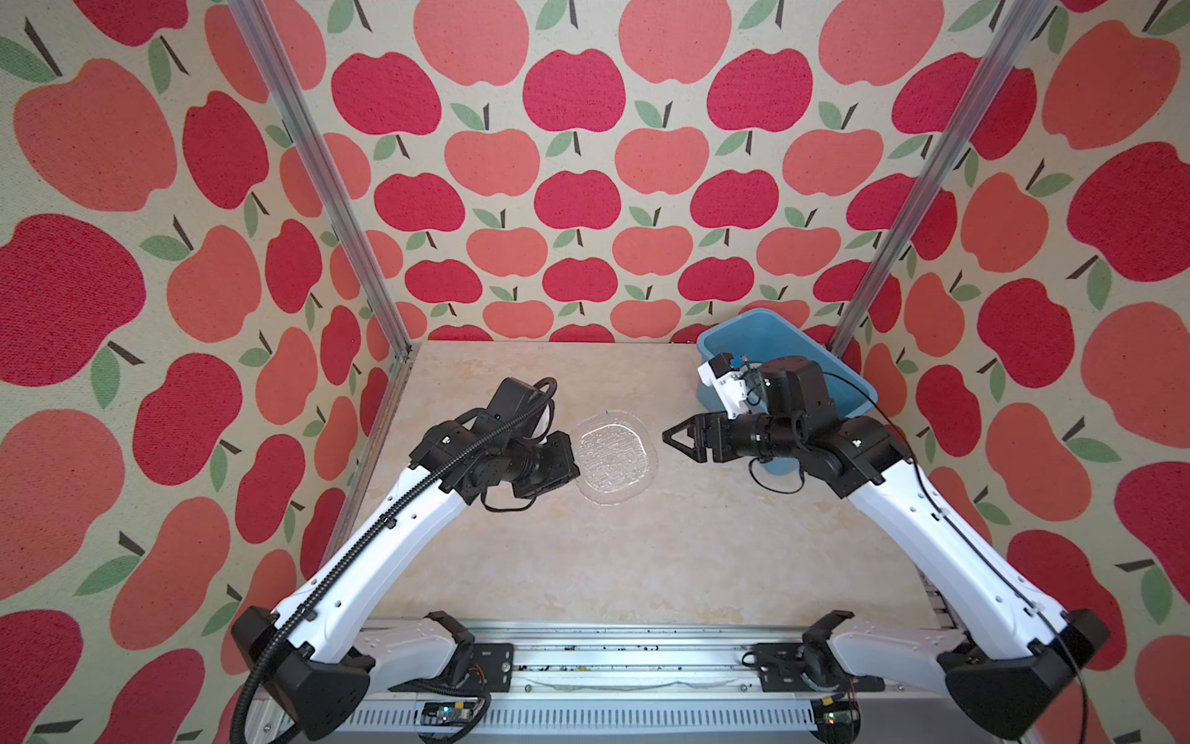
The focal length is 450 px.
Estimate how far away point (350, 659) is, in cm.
45.9
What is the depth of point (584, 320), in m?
1.21
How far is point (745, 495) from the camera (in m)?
0.97
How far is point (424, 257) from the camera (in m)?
1.07
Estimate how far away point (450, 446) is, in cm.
48.1
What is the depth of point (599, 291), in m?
1.14
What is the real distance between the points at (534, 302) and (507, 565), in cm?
64.0
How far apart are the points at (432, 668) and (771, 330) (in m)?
0.92
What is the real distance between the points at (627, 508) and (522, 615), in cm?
28.5
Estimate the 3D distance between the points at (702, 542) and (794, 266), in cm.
68.3
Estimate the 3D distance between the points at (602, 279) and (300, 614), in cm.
90.7
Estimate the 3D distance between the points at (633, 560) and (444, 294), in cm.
78.2
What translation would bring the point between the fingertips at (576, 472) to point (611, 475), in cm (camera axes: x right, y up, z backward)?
5.5, -0.8, -1.1
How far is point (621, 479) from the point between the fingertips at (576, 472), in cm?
7.5
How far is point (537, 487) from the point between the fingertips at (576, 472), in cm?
10.4
